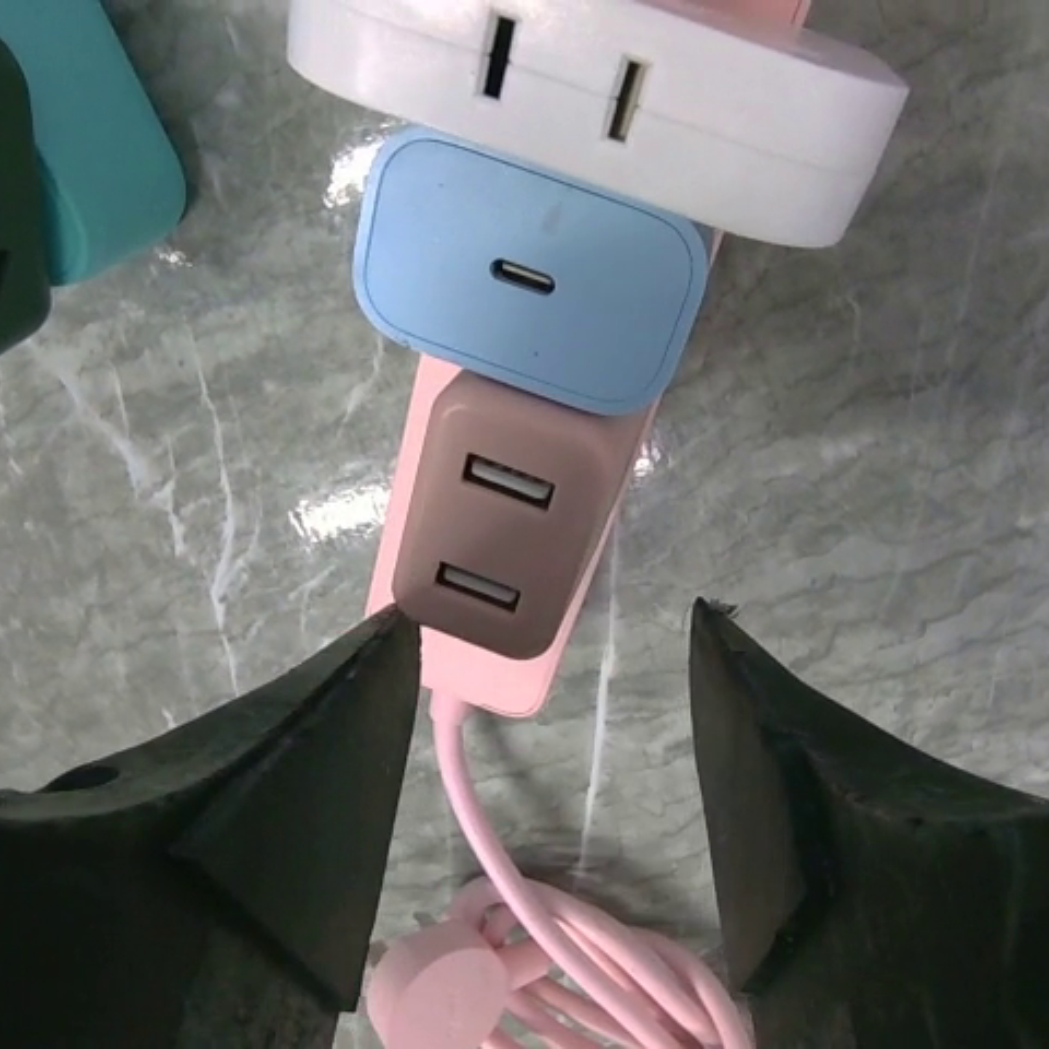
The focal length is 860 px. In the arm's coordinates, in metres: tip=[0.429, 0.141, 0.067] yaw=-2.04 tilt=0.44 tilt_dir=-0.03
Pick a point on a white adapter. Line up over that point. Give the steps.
White adapter: pixel (731, 121)
Spot straight below the gripper: (605, 496)
Error right in the picture ≈ 0.026 m
Error up in the picture ≈ 0.081 m
Picture right, in the arm's axes = (cos(yaw), sin(yaw)) = (cos(-2.04), sin(-2.04)) = (-0.452, -0.892)
Picture up, in the arm's axes = (-sin(yaw), cos(yaw)) = (0.892, -0.452)
Move = error right * picture right + error up * picture up = 0.026 * (-0.452, -0.892) + 0.081 * (0.892, -0.452) = (0.060, -0.060) m
Target = tip + move = (0.429, 0.141) + (0.060, -0.060) = (0.489, 0.081) m
Distance to move = sqrt(0.060^2 + (-0.060)^2) = 0.085 m
Lined up to begin with (within 0.02 m)? 0.085 >= 0.02, so no
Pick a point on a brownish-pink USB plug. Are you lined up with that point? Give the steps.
Brownish-pink USB plug: pixel (523, 475)
Spot straight below the gripper: (605, 496)
Error right in the picture ≈ 0.002 m
Error up in the picture ≈ 0.037 m
Picture right, in the arm's axes = (cos(yaw), sin(yaw)) = (cos(-2.04), sin(-2.04)) = (-0.452, -0.892)
Picture up, in the arm's axes = (-sin(yaw), cos(yaw)) = (0.892, -0.452)
Move = error right * picture right + error up * picture up = 0.002 * (-0.452, -0.892) + 0.037 * (0.892, -0.452) = (0.032, -0.019) m
Target = tip + move = (0.429, 0.141) + (0.032, -0.019) = (0.461, 0.122) m
Distance to move = sqrt(0.032^2 + (-0.019)^2) = 0.037 m
Lined up (within 0.02 m)? 0.037 >= 0.02, so no
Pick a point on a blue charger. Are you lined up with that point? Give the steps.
Blue charger: pixel (532, 278)
Spot straight below the gripper: (605, 496)
Error right in the picture ≈ 0.003 m
Error up in the picture ≈ 0.063 m
Picture right, in the arm's axes = (cos(yaw), sin(yaw)) = (cos(-2.04), sin(-2.04)) = (-0.452, -0.892)
Picture up, in the arm's axes = (-sin(yaw), cos(yaw)) = (0.892, -0.452)
Move = error right * picture right + error up * picture up = 0.003 * (-0.452, -0.892) + 0.063 * (0.892, -0.452) = (0.055, -0.031) m
Target = tip + move = (0.429, 0.141) + (0.055, -0.031) = (0.484, 0.110) m
Distance to move = sqrt(0.055^2 + (-0.031)^2) = 0.063 m
Lined up (within 0.02 m)? 0.063 >= 0.02, so no
